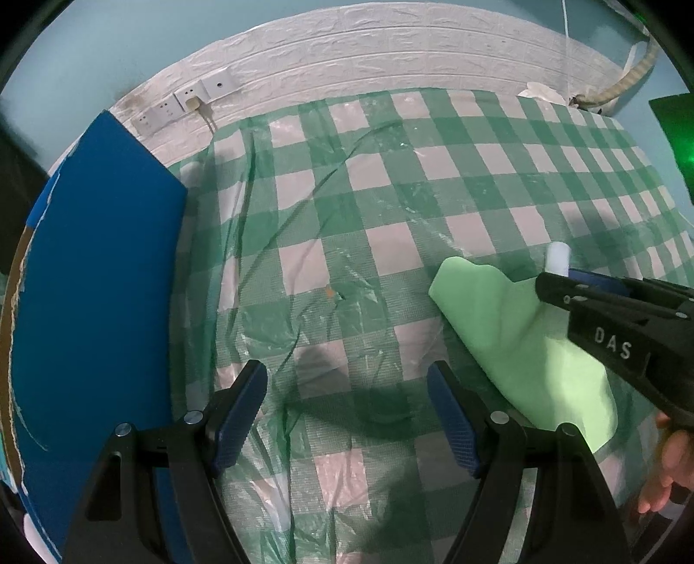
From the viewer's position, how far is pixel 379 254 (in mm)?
170

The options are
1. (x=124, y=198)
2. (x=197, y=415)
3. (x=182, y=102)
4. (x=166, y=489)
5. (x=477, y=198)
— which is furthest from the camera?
(x=182, y=102)

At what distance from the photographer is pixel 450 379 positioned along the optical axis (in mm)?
91

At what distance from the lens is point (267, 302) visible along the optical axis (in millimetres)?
157

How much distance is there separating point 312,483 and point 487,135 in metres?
0.305

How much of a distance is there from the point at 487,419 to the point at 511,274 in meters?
0.126

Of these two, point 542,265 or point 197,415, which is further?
point 542,265

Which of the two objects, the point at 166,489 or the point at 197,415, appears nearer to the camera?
the point at 197,415

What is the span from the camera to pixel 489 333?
14.0cm

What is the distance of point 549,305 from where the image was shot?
0.462 feet

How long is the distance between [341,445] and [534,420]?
0.118 m

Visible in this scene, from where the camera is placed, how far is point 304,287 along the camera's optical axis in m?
0.162

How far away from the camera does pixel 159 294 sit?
15.0 cm

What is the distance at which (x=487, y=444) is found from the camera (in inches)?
2.34

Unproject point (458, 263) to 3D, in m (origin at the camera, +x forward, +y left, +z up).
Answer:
(0.156, -0.070, 0.012)

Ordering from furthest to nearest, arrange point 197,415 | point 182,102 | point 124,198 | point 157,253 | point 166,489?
point 182,102, point 157,253, point 124,198, point 166,489, point 197,415

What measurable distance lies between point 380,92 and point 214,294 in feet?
0.751

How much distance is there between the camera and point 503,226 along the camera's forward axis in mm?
173

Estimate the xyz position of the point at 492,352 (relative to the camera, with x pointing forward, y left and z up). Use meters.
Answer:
(0.137, -0.086, -0.041)

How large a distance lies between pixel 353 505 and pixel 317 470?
30mm

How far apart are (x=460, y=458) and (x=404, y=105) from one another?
0.861 feet

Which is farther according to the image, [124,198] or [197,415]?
[124,198]

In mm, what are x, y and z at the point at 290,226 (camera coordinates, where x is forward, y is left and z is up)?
(179, 39, 38)
